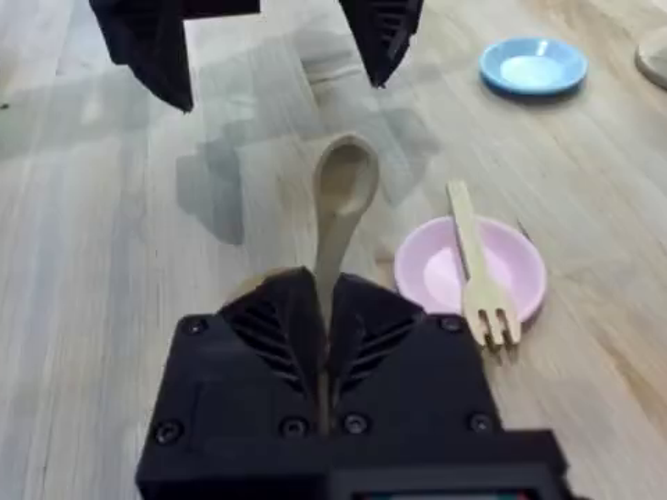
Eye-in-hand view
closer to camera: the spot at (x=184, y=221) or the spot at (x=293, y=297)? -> spot at (x=293, y=297)
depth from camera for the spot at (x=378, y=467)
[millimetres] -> 96
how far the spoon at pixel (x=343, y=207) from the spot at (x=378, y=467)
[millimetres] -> 127
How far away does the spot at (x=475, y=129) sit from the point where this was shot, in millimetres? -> 371
